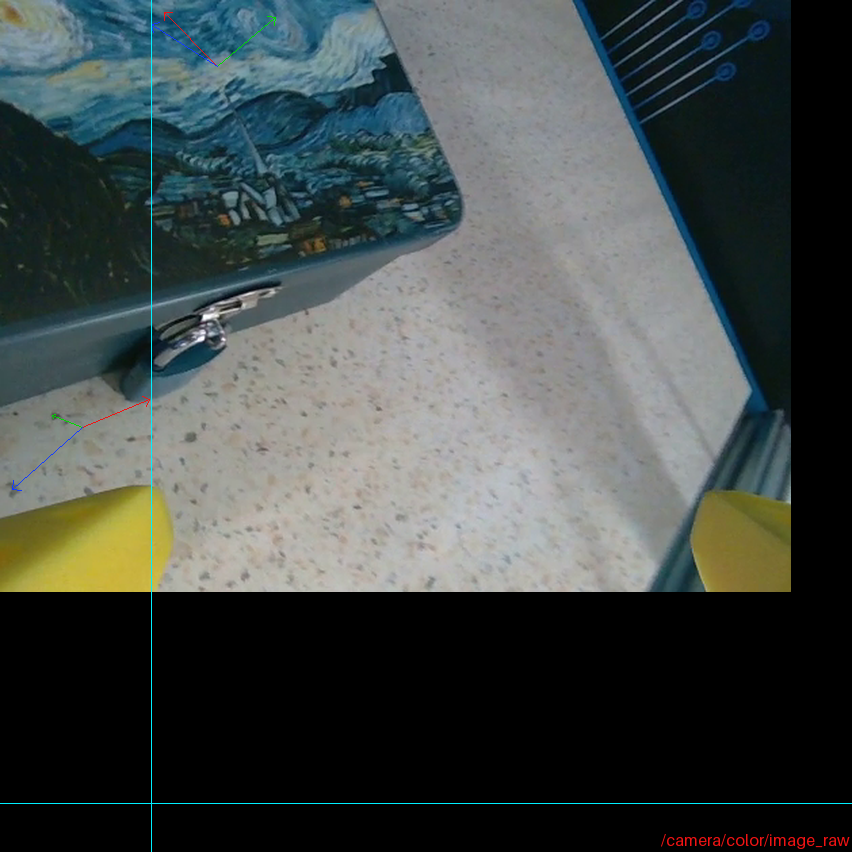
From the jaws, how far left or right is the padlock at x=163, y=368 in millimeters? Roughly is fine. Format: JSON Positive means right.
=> {"right_mm": -73}
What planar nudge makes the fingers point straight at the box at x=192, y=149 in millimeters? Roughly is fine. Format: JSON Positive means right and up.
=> {"right_mm": -52, "up_mm": 55}
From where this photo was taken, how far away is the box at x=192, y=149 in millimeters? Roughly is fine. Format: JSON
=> {"value_mm": 114}
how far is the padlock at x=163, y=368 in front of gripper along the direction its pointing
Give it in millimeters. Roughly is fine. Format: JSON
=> {"value_mm": 52}
